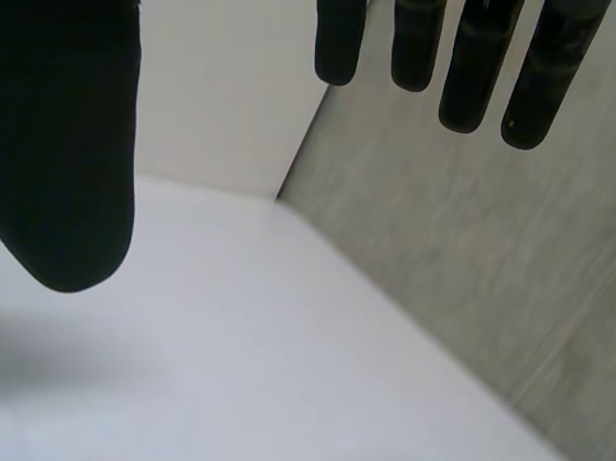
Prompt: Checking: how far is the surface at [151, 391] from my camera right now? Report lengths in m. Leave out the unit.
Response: 0.43

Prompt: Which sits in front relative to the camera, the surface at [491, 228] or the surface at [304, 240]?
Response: surface at [491, 228]

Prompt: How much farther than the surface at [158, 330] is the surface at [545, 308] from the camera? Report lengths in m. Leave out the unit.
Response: 0.12

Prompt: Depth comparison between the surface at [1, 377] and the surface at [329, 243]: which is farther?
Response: surface at [329, 243]

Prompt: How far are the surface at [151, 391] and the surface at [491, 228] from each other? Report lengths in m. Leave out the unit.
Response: 0.48

